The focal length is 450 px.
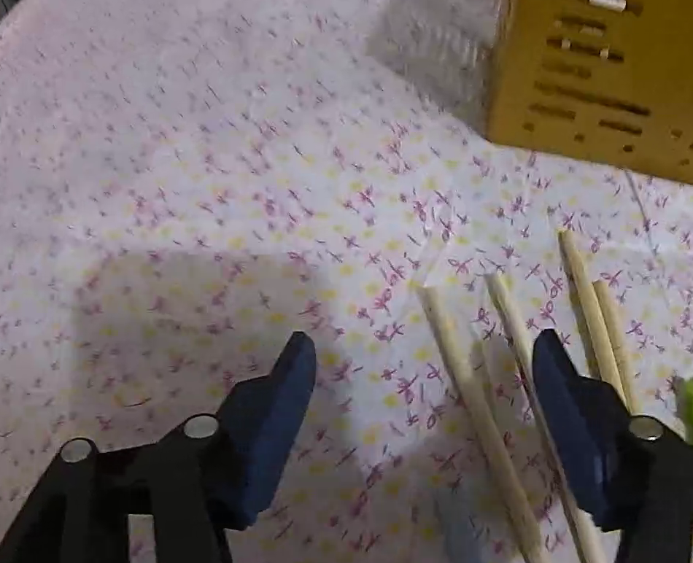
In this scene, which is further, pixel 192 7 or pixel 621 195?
pixel 192 7

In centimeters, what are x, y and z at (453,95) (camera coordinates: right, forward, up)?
(4.7, 18.9, 8.4)

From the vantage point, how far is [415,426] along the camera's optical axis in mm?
128

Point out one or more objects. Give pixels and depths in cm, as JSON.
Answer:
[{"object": "pale chopstick", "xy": [481, 407], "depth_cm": 12.7}, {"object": "flowered tablecloth", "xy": [167, 144], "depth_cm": 18.6}]

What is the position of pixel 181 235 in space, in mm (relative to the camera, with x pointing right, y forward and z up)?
(-63, 164, 16)

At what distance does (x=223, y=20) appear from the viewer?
231 mm

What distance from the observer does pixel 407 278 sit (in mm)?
149

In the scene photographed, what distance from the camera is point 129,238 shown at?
0.17 m

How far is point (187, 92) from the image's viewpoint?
20.2 cm

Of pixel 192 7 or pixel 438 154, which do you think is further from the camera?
pixel 192 7

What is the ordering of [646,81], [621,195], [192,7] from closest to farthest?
1. [646,81]
2. [621,195]
3. [192,7]

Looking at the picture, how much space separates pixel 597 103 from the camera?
141 mm

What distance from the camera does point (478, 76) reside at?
19.4 centimetres

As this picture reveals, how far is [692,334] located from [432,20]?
0.680 ft

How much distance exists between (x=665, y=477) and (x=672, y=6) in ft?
0.46

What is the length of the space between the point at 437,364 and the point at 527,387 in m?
0.03

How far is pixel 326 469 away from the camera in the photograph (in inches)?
4.89

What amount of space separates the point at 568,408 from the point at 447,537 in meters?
0.06
